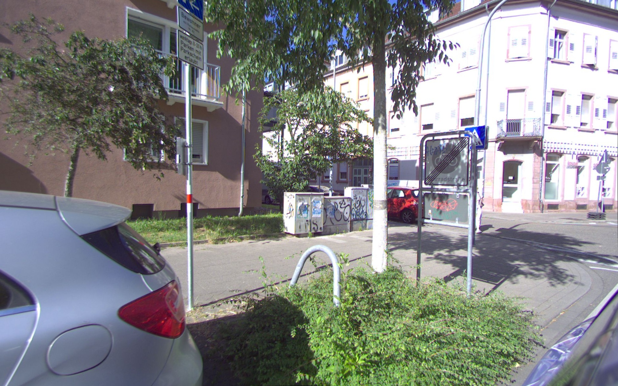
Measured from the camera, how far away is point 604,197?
798 inches

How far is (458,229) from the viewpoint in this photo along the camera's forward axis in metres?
11.6

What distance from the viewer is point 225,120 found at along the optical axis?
428 inches

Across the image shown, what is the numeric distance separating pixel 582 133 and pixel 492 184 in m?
6.31

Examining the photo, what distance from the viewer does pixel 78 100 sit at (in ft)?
18.7

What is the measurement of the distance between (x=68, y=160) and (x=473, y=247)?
1040cm

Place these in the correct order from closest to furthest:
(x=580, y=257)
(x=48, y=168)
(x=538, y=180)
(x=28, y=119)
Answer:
(x=28, y=119)
(x=580, y=257)
(x=48, y=168)
(x=538, y=180)

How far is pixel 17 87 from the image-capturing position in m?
5.75

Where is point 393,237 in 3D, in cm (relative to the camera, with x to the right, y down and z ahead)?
(238, 125, 863)

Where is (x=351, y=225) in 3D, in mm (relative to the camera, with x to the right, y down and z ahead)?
(1380, 1045, 9537)

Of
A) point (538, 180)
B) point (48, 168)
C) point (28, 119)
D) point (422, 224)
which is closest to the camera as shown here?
point (422, 224)

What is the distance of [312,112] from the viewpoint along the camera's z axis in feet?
14.4

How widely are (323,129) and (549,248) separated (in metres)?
6.76

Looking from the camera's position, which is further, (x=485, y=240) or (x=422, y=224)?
(x=485, y=240)

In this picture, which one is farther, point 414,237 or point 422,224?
point 414,237

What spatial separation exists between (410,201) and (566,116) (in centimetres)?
1358

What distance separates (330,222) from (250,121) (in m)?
4.85

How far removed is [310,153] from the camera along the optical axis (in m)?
10.3

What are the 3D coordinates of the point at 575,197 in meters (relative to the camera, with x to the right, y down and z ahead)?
(16.52, 0.47, 19.53)

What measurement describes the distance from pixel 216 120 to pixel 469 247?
8.35 metres

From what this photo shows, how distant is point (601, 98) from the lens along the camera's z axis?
19741mm

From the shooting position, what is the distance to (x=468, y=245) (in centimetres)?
798
